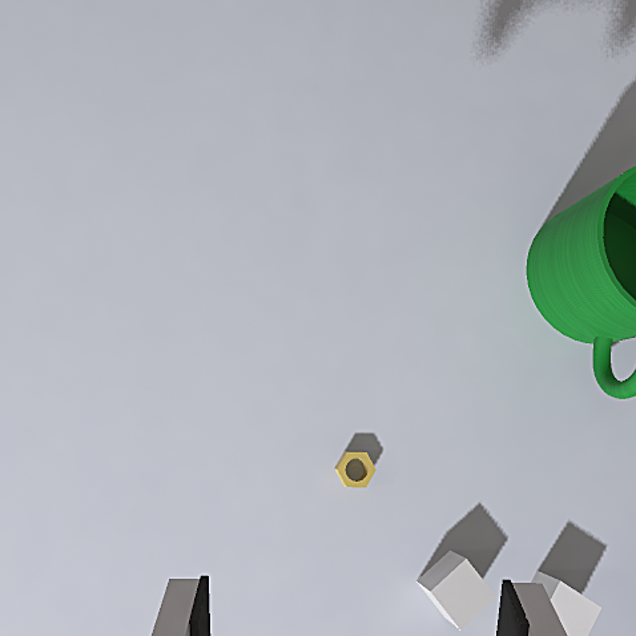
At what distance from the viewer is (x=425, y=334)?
0.415m

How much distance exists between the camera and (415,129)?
43.5 cm

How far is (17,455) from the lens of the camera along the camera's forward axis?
1.217 feet

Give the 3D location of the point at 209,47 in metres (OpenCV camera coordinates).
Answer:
(-0.065, -0.163, 0.423)

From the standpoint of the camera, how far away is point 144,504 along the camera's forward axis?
37.6 cm

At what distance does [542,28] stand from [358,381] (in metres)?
0.263

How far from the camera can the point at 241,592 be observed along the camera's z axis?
37.6 cm

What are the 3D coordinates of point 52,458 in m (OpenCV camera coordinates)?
(-0.143, 0.076, 0.373)

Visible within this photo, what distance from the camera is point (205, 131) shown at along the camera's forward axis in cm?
41.5

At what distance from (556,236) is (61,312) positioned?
281 millimetres

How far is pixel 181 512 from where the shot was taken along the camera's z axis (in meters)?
0.378

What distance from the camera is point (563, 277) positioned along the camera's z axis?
0.388m

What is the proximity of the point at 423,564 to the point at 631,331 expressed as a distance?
174 mm

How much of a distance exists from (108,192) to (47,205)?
34 mm

